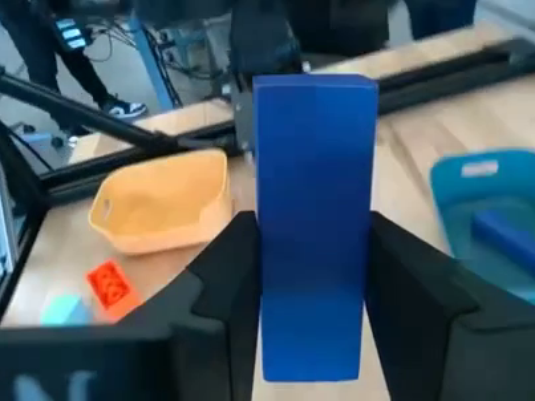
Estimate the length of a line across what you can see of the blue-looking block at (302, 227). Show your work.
Physical size ≈ 2.4 cm
Endpoints: (260, 227), (368, 227)
Size in pixels = 368 - 260 = 108 px
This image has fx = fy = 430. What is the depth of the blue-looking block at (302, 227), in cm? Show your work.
Depth = focal length × physical size / size in pixels = 430 × 2.4 / 108 = 9.6 cm
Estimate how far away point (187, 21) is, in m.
0.151
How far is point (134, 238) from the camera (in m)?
0.453
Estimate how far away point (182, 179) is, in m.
0.515
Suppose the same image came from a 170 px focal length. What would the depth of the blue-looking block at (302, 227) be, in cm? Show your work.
Depth = focal length × physical size / size in pixels = 170 × 2.4 / 108 = 3.8 cm
